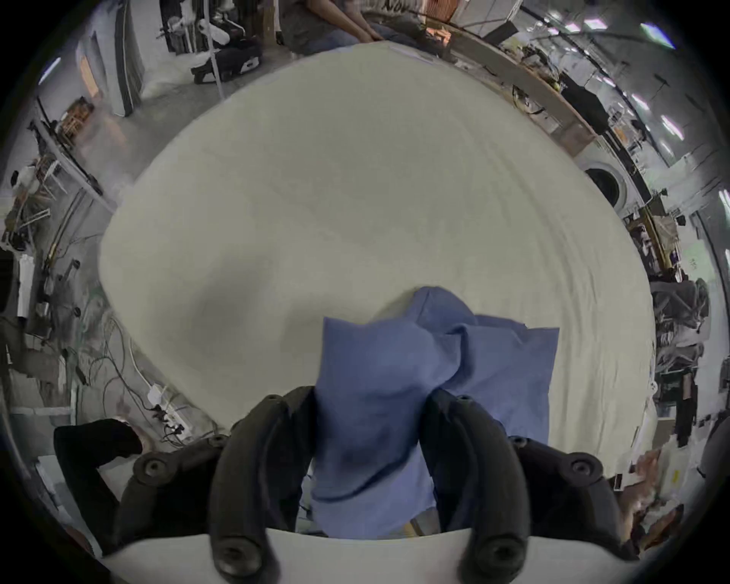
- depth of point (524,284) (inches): 9.1
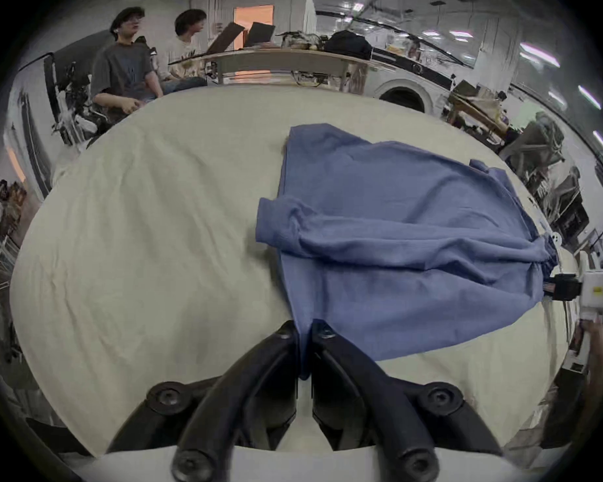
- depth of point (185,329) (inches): 4.4
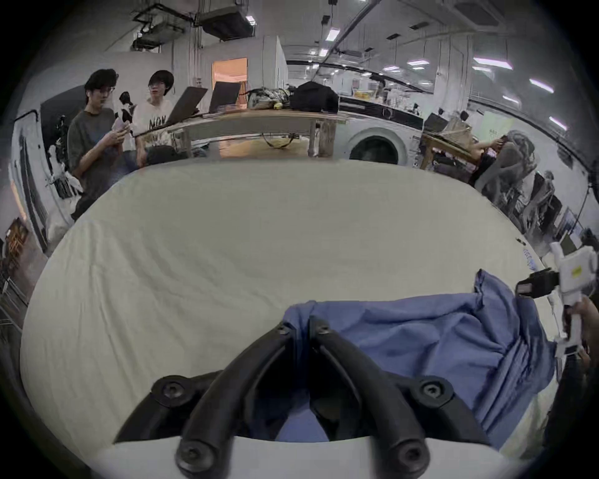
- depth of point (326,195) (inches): 16.3
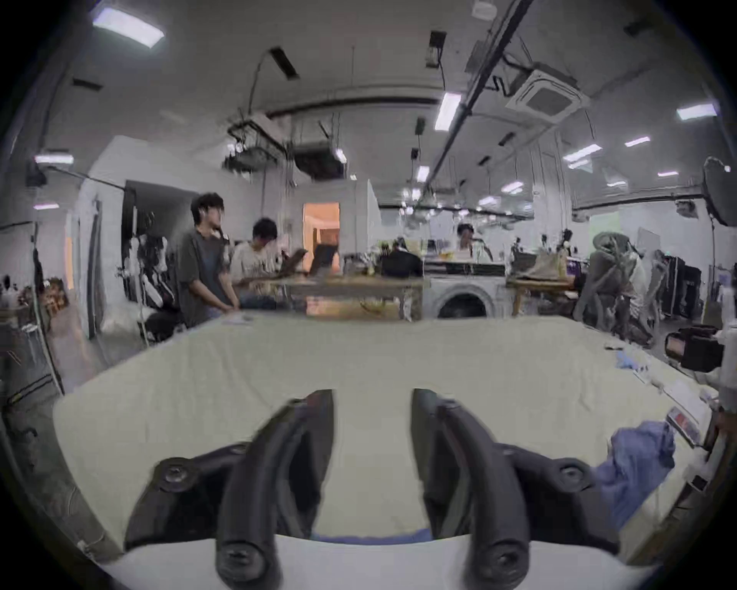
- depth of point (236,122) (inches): 130.5
